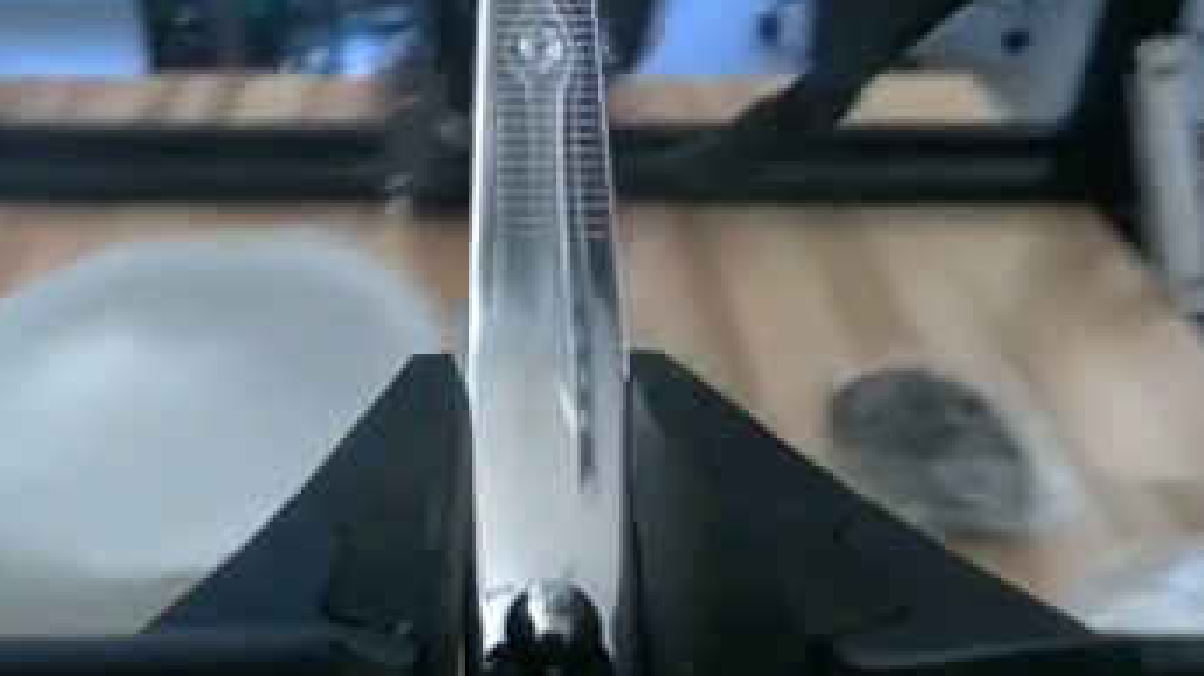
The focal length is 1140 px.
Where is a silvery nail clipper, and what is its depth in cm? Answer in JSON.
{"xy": [540, 236], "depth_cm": 10.8}
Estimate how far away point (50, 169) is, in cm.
70.4
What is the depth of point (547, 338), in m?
0.10
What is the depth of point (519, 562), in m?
0.09
